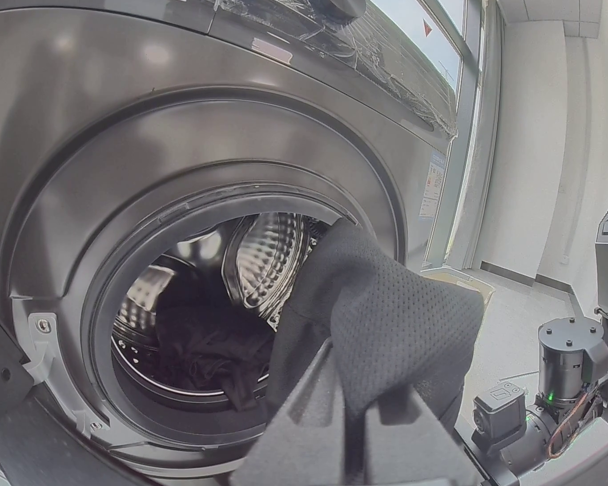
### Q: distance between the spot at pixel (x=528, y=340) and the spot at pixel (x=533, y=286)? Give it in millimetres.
Close to 1235 mm.

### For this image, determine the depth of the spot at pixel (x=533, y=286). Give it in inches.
It's 61.4 in away.

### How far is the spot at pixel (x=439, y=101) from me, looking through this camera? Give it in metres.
About 0.252 m.

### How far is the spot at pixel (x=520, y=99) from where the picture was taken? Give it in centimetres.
It's 131.6 cm away.

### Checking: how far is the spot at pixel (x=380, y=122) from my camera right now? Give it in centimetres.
20.7 cm from the camera.

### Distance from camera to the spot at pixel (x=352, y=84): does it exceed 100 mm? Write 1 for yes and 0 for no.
1

